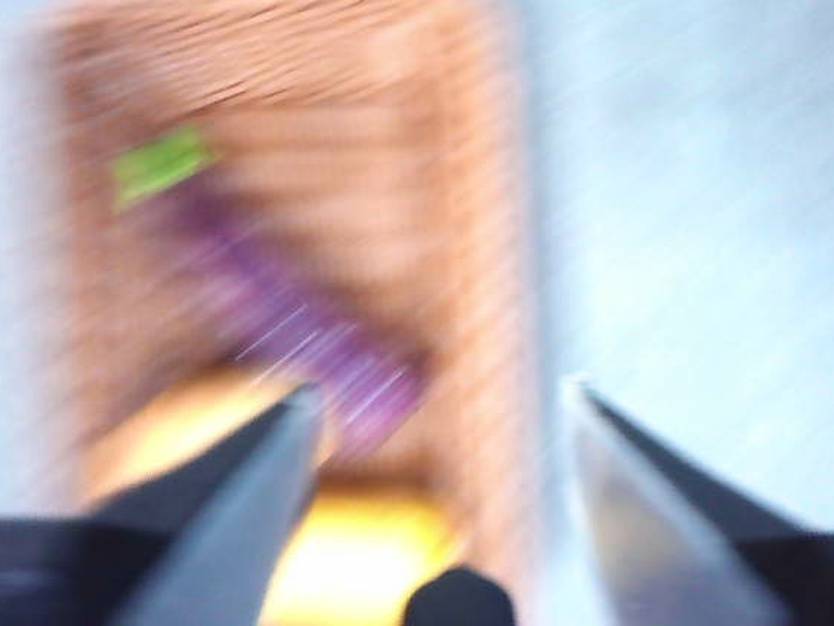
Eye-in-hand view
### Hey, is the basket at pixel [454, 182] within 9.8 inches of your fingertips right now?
yes

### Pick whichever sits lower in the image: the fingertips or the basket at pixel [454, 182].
the fingertips

